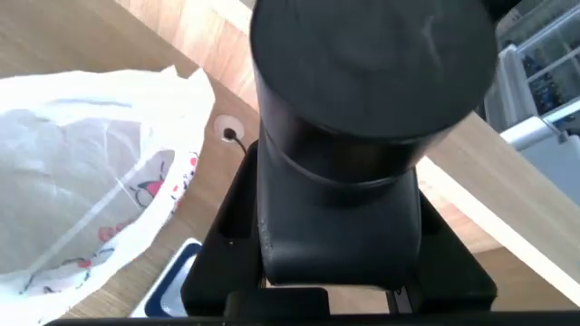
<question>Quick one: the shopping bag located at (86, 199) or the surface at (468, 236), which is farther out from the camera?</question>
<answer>surface at (468, 236)</answer>
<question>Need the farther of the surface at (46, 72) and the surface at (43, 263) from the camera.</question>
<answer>surface at (46, 72)</answer>
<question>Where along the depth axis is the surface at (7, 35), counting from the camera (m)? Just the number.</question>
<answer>0.392</answer>
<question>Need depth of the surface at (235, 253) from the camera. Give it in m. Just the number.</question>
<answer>0.077</answer>
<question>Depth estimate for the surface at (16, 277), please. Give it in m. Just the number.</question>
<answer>0.312</answer>
